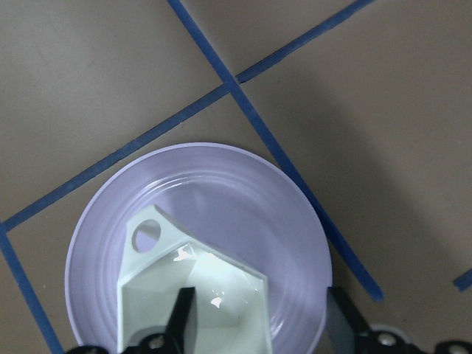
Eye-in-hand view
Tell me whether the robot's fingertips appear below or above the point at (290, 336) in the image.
above
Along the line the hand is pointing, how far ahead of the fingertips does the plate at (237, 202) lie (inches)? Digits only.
4.9
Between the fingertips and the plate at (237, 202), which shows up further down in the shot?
the fingertips
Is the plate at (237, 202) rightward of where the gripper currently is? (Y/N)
N
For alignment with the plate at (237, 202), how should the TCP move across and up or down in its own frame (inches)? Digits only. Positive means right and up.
(-0.5, 1.0)
